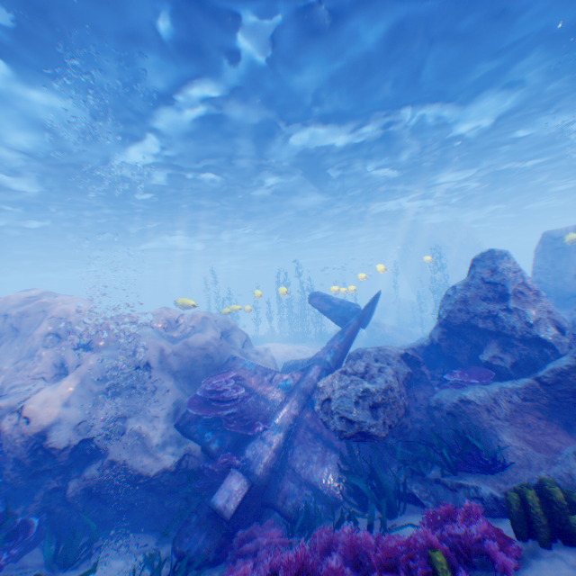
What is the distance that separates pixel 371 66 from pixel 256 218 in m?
19.5

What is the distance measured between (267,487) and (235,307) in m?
8.78

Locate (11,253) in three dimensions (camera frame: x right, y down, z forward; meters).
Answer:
(-33.12, -4.15, 34.47)

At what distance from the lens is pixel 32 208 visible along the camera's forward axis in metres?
21.5

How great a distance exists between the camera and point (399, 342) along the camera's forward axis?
21953 millimetres

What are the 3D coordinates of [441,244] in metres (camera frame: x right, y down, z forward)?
(19.88, -5.66, 37.31)

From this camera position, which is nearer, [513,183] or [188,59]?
[188,59]

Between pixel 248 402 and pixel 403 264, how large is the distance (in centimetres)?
4186

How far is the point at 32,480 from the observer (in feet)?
21.7

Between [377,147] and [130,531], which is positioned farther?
[377,147]

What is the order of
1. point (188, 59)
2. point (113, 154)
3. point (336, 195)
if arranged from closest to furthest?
point (188, 59) < point (113, 154) < point (336, 195)

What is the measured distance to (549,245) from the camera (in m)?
13.5

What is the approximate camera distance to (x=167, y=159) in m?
16.3

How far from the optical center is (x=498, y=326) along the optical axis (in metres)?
7.25

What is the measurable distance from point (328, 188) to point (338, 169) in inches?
131

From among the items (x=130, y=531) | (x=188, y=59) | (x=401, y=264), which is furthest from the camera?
(x=401, y=264)

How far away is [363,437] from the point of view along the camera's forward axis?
6.07 m

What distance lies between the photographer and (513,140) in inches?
701

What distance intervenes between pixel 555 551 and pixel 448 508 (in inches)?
45.8

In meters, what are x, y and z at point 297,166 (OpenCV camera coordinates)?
(0.61, -7.84, 18.66)

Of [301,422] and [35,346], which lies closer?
[301,422]

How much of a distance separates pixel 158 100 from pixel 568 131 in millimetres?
22840

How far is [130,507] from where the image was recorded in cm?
714
